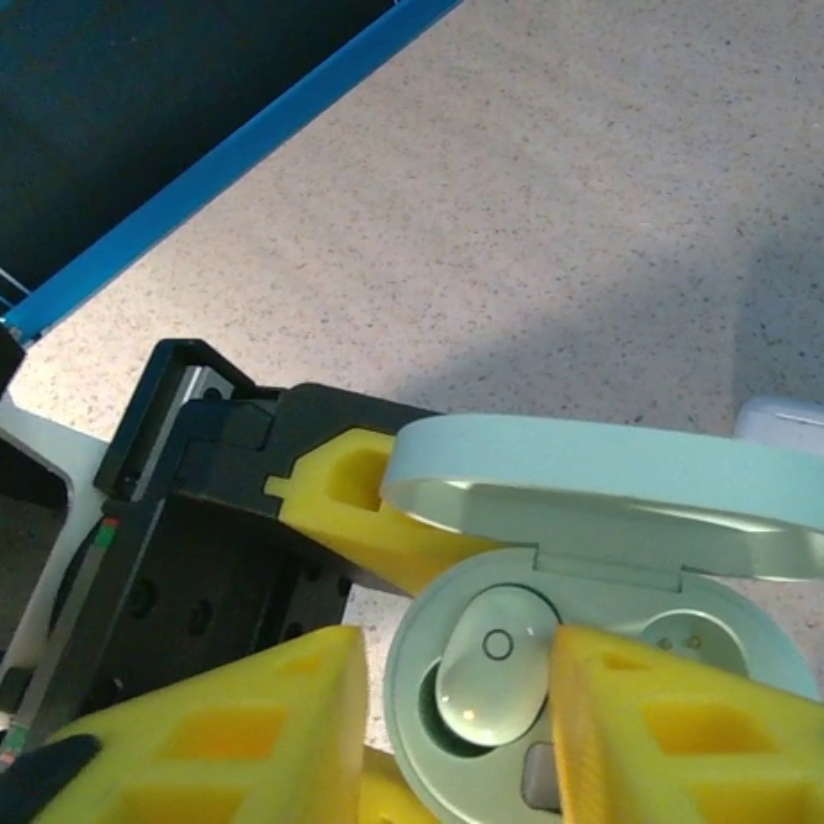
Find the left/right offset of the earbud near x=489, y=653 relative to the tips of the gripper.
My estimate is 0.5 cm to the right.
